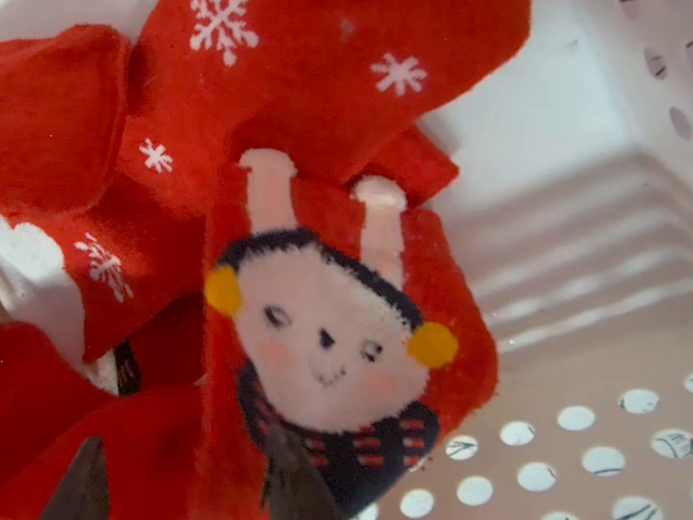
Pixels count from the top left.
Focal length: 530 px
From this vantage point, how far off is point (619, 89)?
165mm.

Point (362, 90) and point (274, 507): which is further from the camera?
Point (362, 90).

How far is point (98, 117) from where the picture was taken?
133mm.

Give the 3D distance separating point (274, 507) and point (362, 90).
88mm.

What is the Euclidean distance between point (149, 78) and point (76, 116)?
25mm.

